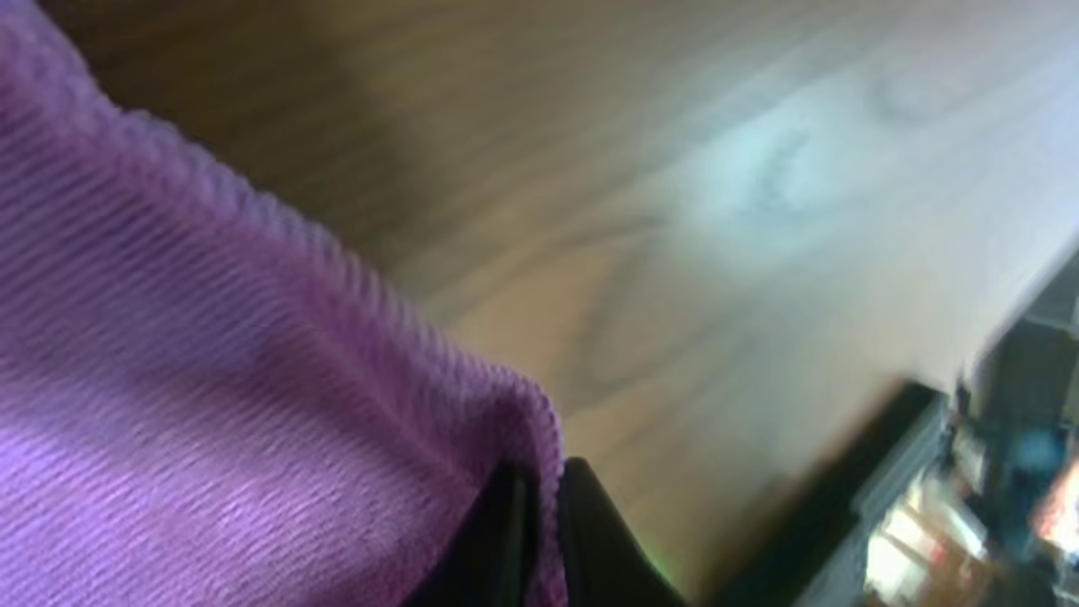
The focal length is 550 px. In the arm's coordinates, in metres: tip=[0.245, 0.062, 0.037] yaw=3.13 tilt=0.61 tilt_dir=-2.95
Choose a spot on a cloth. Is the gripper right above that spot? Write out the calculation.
Cloth: at (257, 435)
Going straight down, the gripper lands at: (415, 387)
Error right in the image ~ -0.037 m
Error up in the image ~ 0.006 m, after correcting for the viewing angle (in raw pixels, the point is below the landing spot)
Image right, in the arm's axes = (cos(yaw), sin(yaw)) = (cos(3.13), sin(3.13)) = (-1.000, 0.012)
Image up, in the arm's axes = (-sin(yaw), cos(yaw)) = (-0.012, -1.000)
Move = error right * image right + error up * image up = -0.037 * (-1.000, 0.012) + 0.006 * (-0.012, -1.000) = (0.037, -0.006) m
Goal = tip + move = (0.245, 0.062) + (0.037, -0.006) = (0.282, 0.056) m
Distance to move = sqrt(0.037**2 + (-0.006)**2) = 0.037 m
Lined up (within 0.02 m)? 0.037 >= 0.02, so no
